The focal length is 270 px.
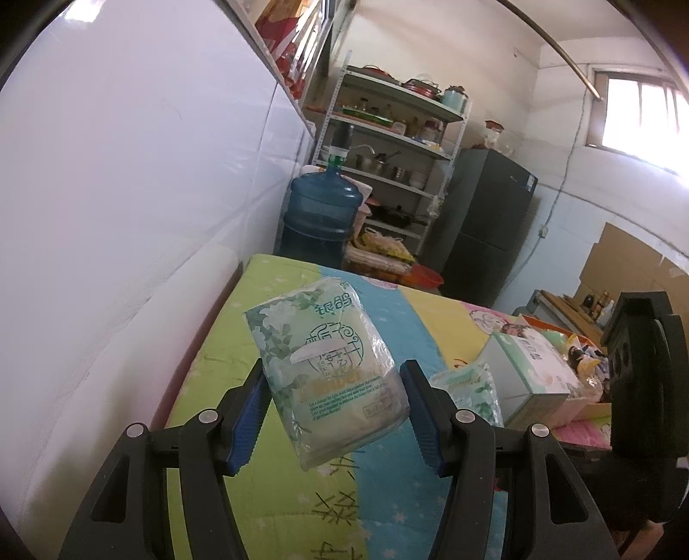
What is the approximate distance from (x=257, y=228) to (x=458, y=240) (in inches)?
70.60

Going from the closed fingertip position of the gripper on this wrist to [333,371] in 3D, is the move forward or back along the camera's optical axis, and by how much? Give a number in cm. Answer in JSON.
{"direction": "back", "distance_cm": 3.0}

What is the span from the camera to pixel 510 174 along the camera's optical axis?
1.584 meters

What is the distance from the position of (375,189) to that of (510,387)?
215.3 cm

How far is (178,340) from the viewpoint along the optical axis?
184mm

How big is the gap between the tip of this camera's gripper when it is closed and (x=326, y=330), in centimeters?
2.9

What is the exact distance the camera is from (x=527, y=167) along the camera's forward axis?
1.885m

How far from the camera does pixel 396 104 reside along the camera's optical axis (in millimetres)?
1778

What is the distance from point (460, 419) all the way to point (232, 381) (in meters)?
0.169

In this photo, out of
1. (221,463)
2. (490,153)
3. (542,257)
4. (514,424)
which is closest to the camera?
(221,463)

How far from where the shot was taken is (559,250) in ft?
5.039

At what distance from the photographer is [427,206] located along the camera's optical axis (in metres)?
2.032

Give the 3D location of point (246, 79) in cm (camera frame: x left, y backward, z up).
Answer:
(8.4, -16.7, 19.1)

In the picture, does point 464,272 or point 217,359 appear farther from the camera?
point 464,272

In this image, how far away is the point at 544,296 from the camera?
1141mm

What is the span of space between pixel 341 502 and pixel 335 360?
0.103m

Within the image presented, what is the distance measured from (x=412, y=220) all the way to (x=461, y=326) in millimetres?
1830

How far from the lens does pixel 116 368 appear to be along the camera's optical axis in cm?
9.5

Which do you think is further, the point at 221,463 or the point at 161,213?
the point at 161,213

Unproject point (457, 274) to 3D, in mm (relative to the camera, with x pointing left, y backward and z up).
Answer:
(-955, -2024, 166)

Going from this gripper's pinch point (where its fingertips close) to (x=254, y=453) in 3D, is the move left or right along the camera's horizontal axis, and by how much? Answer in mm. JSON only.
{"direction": "left", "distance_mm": 54}

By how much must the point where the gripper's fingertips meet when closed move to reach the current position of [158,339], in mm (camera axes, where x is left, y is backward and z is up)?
(122, -16, 4)

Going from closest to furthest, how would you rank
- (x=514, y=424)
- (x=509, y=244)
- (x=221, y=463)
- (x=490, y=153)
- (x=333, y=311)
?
1. (x=221, y=463)
2. (x=333, y=311)
3. (x=514, y=424)
4. (x=490, y=153)
5. (x=509, y=244)

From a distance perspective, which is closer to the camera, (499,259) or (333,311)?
(333,311)

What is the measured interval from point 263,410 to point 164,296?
0.361ft

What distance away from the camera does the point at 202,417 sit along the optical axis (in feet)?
0.240

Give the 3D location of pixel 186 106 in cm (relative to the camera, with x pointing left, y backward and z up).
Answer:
(8.7, -10.3, 10.6)
